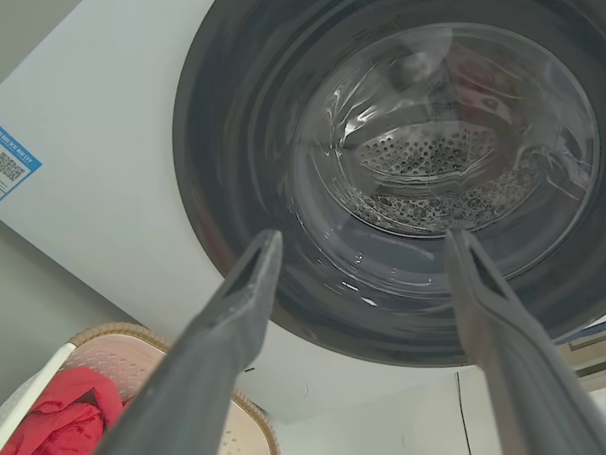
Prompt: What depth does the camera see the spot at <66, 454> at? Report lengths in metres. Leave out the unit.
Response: 0.38

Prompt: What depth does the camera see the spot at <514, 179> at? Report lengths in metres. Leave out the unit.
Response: 0.40

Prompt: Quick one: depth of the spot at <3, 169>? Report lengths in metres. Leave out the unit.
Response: 0.45

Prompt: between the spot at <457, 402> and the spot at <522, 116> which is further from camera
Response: spot at <457, 402>

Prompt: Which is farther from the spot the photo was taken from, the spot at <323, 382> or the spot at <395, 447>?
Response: spot at <395, 447>

